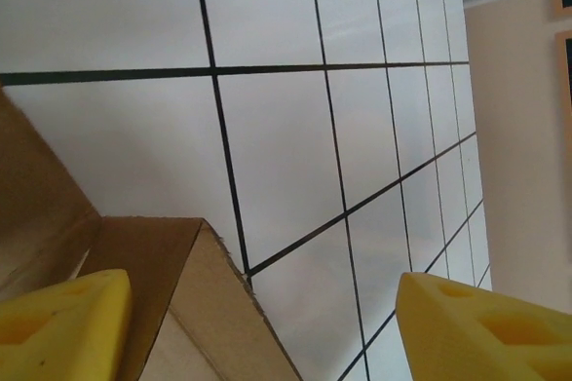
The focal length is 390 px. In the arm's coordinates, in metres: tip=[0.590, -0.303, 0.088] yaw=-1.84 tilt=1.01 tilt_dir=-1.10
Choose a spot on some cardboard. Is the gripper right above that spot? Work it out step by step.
Cardboard: at (24, 225)
Where the gripper would land: (115, 262)
Gap right in the picture ≈ -0.031 m
Gap up in the picture ≈ 0.014 m
Picture right, in the arm's axes = (cos(yaw), sin(yaw)) = (cos(-1.84), sin(-1.84)) = (-0.266, -0.964)
Picture up, in the arm's axes = (-sin(yaw), cos(yaw)) = (0.964, -0.266)
Move = gap right × picture right + gap up × picture up = -0.031 × (-0.266, -0.964) + 0.014 × (0.964, -0.266) = (0.022, 0.026) m
Goal = tip + move = (0.590, -0.303) + (0.022, 0.026) = (0.612, -0.277) m
Length of the move = √(0.022² + 0.026²) = 0.034 m
Lined up (within 0.02 m)? 0.034 ≥ 0.02, so no
